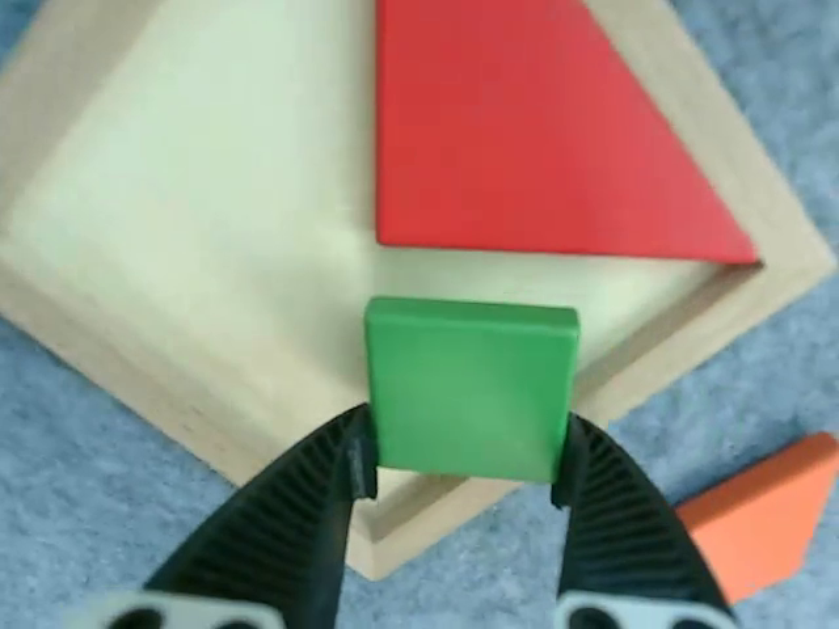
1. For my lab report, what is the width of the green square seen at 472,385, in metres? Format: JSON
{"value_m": 0.035}
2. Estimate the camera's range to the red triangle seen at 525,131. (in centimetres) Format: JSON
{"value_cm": 9.7}
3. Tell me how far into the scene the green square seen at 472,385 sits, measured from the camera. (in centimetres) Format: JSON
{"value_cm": 10.4}
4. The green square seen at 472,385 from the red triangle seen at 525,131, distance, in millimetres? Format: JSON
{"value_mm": 44}
